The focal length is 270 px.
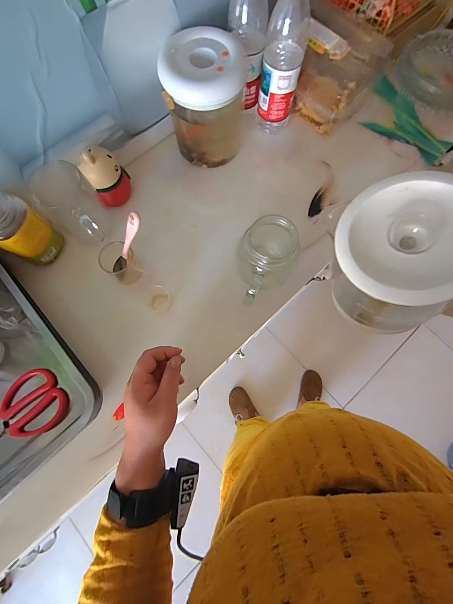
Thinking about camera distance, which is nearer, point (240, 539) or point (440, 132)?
point (240, 539)

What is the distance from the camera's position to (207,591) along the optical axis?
19.1 cm

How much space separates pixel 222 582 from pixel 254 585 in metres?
0.025

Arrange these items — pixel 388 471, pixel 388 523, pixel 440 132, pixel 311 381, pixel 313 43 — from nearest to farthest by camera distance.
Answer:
pixel 388 523 < pixel 388 471 < pixel 313 43 < pixel 440 132 < pixel 311 381

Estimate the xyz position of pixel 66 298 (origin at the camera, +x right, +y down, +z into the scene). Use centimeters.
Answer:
(-30.7, -0.6, 51.1)

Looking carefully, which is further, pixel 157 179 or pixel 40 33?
pixel 157 179

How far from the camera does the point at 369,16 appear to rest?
457 mm

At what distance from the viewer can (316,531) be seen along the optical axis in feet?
0.651

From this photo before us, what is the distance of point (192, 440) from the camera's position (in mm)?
1177

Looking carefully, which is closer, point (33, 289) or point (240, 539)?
point (240, 539)

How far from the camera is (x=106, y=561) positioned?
274mm

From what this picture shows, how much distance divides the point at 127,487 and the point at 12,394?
0.238 m

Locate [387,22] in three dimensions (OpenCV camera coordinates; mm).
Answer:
(274, -476, 454)

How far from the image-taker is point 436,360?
4.179 ft

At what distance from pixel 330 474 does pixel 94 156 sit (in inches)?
20.52

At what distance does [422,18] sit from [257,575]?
107.4 centimetres

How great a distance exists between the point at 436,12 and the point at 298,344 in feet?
3.705

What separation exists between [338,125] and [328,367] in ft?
3.360

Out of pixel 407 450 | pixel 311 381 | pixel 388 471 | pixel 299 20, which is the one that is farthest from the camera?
pixel 311 381

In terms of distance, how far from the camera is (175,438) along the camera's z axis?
1144mm

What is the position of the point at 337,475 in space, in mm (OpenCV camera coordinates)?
(113, 176, 270)

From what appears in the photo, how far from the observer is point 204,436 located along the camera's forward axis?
1199 mm

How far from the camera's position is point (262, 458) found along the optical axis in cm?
33.4
